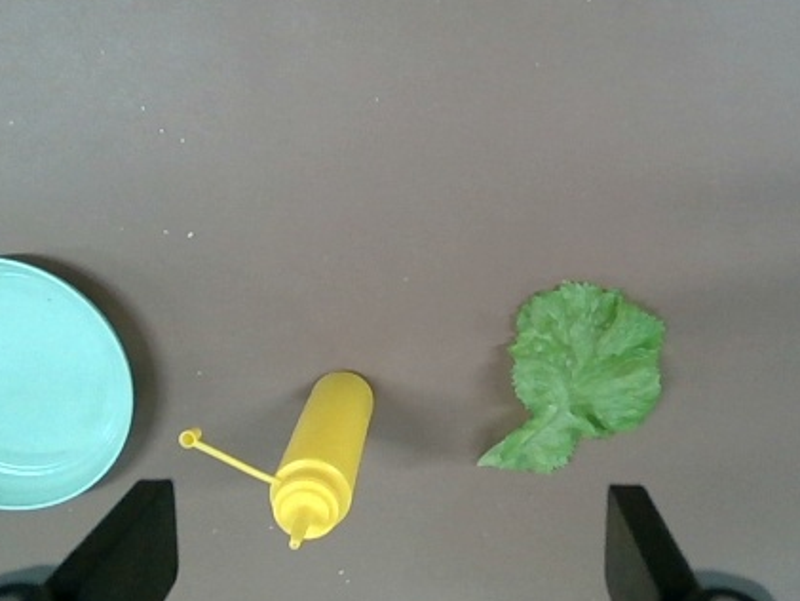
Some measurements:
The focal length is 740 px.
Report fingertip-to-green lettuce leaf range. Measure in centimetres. 39.5 cm
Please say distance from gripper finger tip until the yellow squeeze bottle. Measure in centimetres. 29.1 cm
